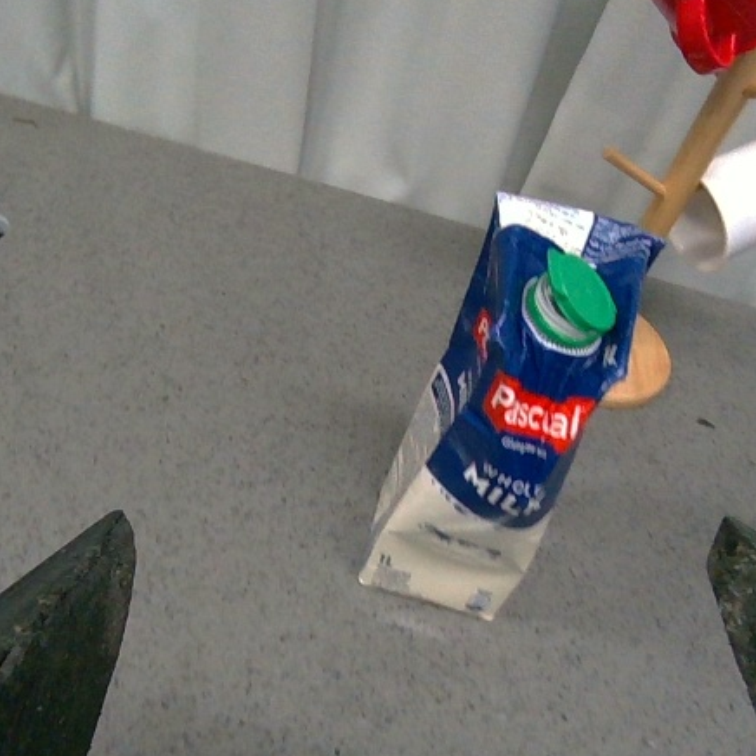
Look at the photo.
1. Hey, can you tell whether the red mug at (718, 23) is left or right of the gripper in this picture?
right
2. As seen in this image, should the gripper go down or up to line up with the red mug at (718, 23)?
up
